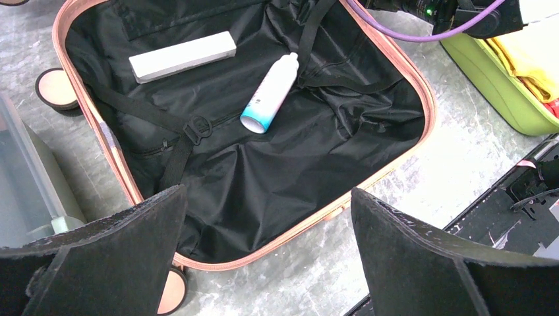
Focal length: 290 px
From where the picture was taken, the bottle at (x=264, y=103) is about 42.6 centimeters away.
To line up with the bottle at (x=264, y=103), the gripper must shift left.
